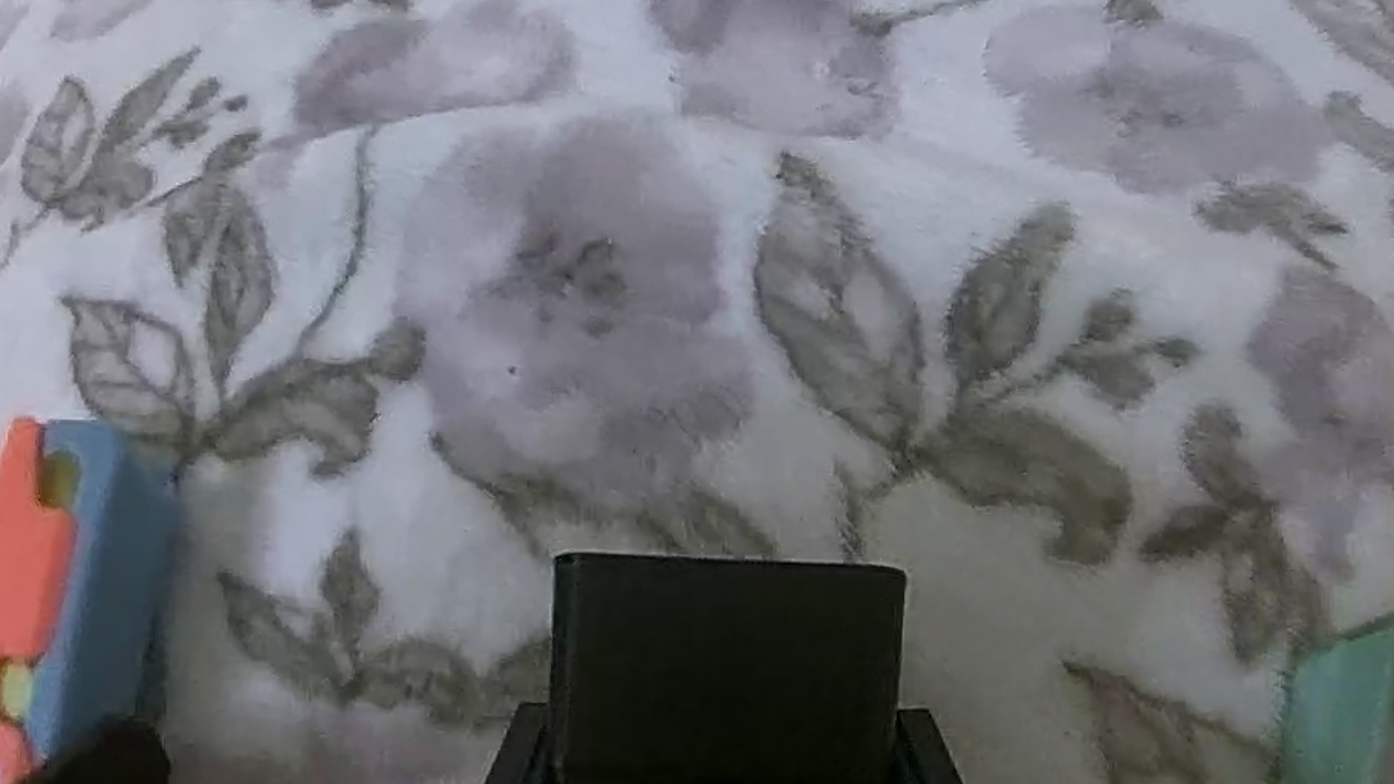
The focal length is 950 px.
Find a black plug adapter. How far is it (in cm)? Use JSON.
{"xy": [726, 699], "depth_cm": 10.5}
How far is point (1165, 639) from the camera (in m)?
0.136
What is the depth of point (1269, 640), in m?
0.134
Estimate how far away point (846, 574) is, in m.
0.107
